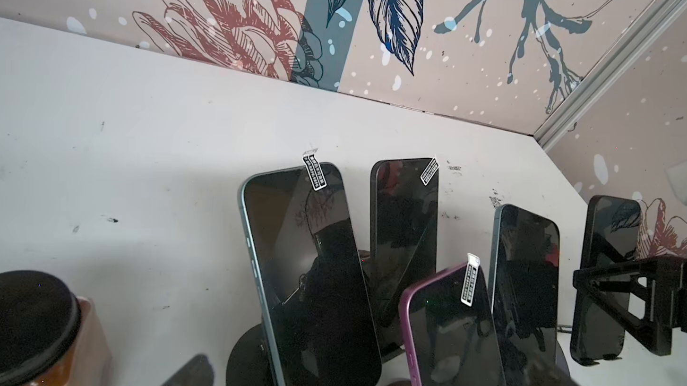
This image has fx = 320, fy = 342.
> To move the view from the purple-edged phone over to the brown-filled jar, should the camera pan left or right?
left
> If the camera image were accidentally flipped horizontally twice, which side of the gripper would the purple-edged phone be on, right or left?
right
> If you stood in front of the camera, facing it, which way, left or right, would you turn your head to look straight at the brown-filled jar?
right
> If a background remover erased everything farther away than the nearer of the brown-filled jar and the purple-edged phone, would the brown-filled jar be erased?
no
